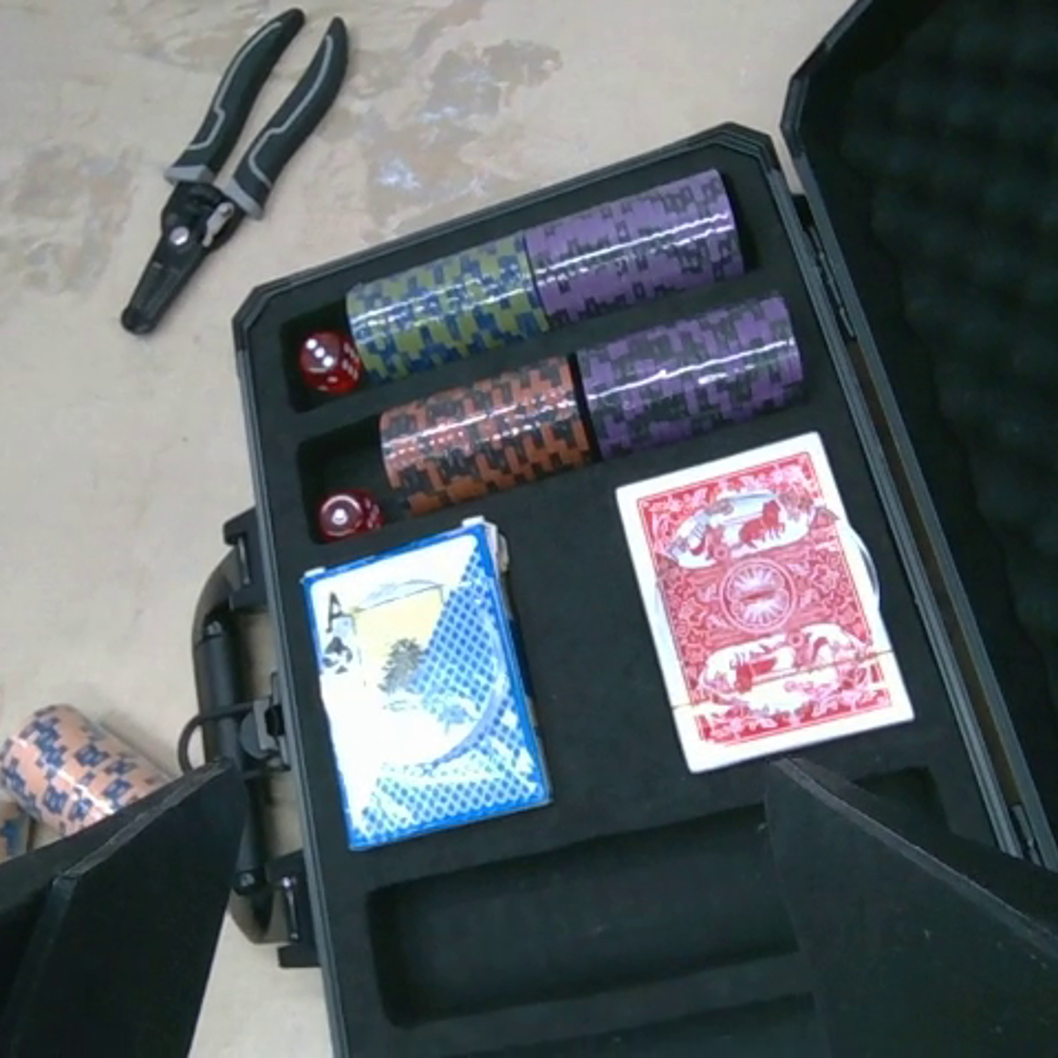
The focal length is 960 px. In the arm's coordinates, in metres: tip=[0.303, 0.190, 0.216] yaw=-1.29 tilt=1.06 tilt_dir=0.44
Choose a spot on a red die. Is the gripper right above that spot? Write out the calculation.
Red die: at (329, 358)
Spot straight below the gripper: (643, 808)
Gap right in the image ≈ -0.111 m
Gap up in the image ≈ 0.164 m
Image right, in the arm's axes = (cos(yaw), sin(yaw)) = (cos(-1.29), sin(-1.29)) = (0.277, -0.961)
Image up, in the arm's axes = (-sin(yaw), cos(yaw)) = (0.961, 0.277)
Move = gap right × image right + gap up × image up = -0.111 × (0.277, -0.961) + 0.164 × (0.961, 0.277) = (0.127, 0.152) m
Target = tip + move = (0.303, 0.190) + (0.127, 0.152) = (0.430, 0.342) m
Distance to move = √(0.127² + 0.152²) = 0.198 m
Lined up (within 0.02 m)? 0.198 ≥ 0.02, so no
